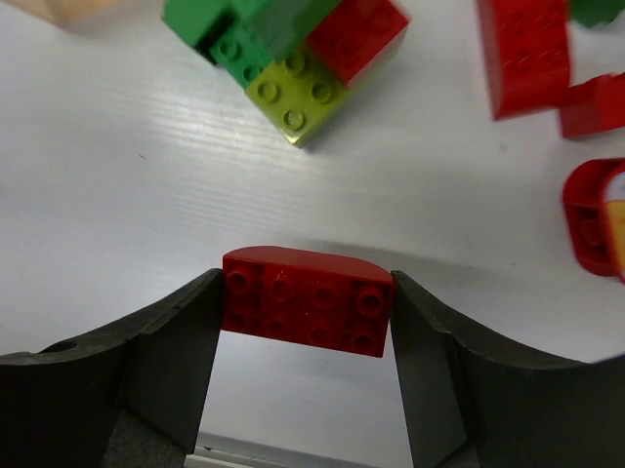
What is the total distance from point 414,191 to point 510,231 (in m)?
0.056

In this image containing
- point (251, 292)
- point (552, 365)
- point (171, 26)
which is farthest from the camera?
point (171, 26)

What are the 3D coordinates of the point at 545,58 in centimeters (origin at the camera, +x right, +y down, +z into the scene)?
(10.3, -8.0, 17.4)

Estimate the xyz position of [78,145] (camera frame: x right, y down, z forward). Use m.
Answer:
(-0.139, -0.049, 0.218)

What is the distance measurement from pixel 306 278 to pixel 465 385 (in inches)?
2.85

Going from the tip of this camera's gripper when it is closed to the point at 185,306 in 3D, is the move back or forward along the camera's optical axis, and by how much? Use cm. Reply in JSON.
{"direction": "back", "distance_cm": 4.3}

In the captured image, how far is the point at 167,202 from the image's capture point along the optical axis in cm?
21.9

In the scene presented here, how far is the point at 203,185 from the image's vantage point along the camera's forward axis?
21.6 centimetres

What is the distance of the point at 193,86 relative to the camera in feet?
0.684

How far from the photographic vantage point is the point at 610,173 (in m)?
0.173

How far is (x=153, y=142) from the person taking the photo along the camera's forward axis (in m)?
0.214

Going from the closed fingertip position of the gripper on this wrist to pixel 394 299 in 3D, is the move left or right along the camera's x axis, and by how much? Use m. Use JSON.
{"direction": "right", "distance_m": 0.032}

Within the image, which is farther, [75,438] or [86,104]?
[86,104]

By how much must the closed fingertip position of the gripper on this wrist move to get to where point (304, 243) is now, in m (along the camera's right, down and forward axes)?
(-0.004, -0.012, 0.067)

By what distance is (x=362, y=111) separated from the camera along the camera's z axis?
8.02 inches

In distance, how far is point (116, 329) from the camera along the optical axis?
0.089m

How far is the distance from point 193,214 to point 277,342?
0.292 feet

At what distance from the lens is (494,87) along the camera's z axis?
0.613 ft

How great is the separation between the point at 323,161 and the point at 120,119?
0.384 feet

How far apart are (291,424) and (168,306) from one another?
0.163m

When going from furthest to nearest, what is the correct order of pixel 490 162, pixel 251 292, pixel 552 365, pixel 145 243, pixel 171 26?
pixel 145 243 → pixel 490 162 → pixel 171 26 → pixel 251 292 → pixel 552 365

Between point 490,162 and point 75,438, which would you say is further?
point 490,162

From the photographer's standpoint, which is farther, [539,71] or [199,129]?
[199,129]

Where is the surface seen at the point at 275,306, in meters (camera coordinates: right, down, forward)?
(-0.016, 0.027, 0.138)

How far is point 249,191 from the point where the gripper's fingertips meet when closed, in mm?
84

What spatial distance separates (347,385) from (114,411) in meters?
0.175

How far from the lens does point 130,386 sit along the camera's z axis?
0.076 metres
